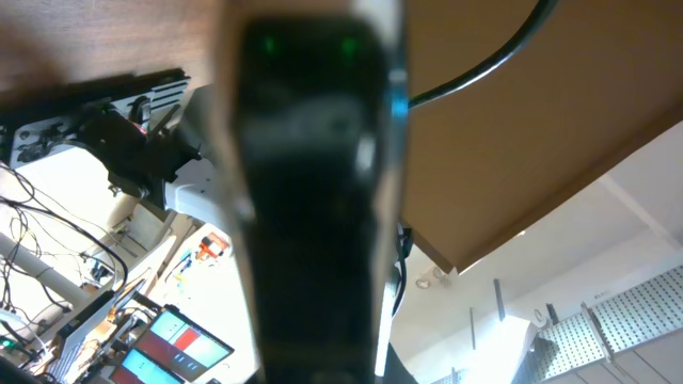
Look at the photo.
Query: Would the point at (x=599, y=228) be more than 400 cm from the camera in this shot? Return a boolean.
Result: False
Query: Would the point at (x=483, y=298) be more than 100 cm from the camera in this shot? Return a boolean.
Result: True
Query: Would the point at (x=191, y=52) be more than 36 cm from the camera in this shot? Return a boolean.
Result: True
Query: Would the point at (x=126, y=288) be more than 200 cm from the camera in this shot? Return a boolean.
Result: False
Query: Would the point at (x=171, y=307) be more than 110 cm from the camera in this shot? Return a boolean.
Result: True
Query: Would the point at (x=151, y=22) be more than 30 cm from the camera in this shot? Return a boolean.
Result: True
